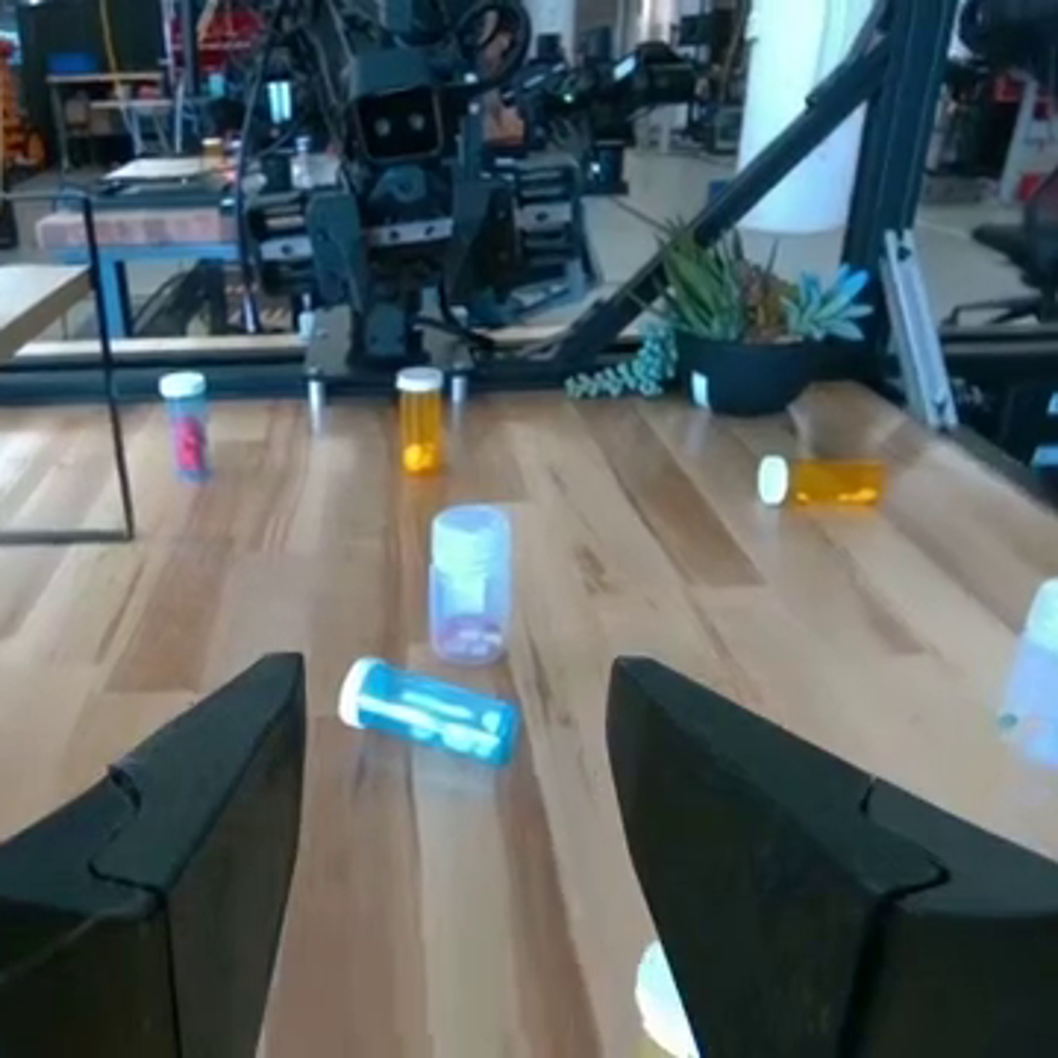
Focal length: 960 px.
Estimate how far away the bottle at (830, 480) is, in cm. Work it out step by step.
Real size ≈ 7.0 cm
Endpoints: (759, 480), (883, 480)
Size in the image = 883 − 759 = 124 px
Distance = focal length × real size ÷ size in the image = 960 × 7.0 ÷ 124 = 54.2 cm
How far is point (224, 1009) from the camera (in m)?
0.070
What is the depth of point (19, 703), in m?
0.388
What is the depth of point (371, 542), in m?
0.514
